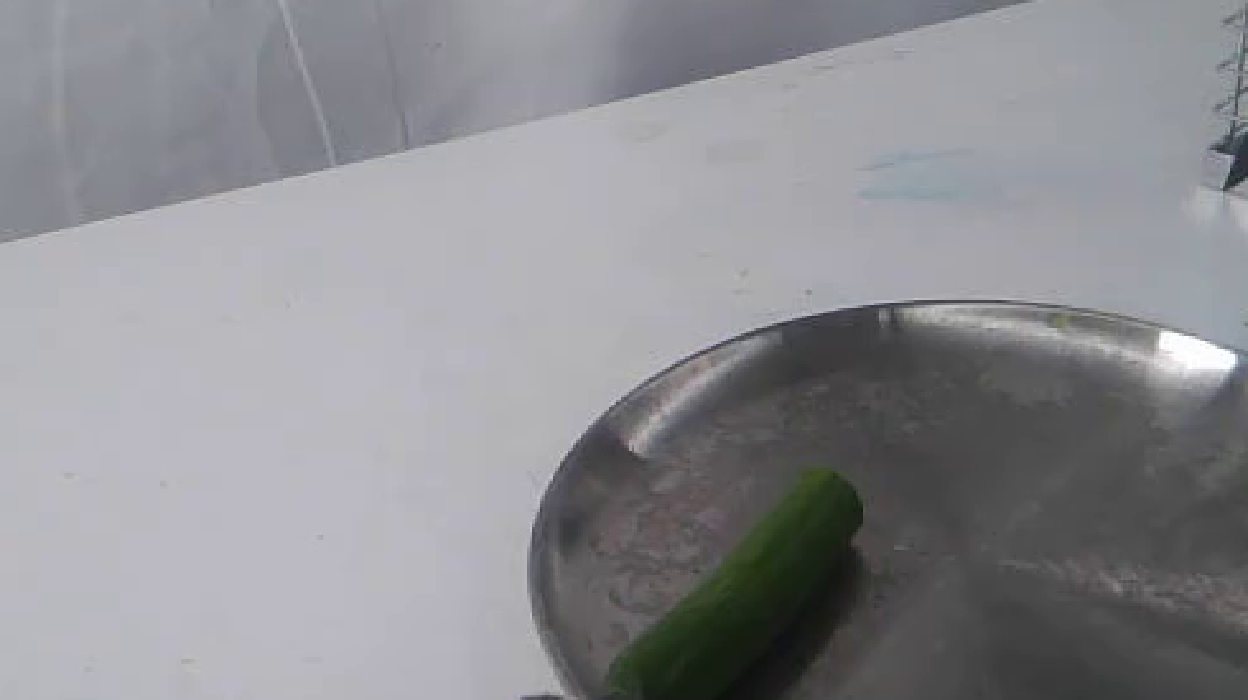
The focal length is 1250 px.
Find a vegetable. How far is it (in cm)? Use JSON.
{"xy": [747, 596], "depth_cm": 34.2}
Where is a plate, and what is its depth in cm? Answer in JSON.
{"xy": [1078, 668], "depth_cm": 33.3}
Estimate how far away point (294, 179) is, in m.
0.717
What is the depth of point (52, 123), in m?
0.743
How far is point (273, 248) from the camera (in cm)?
63.7
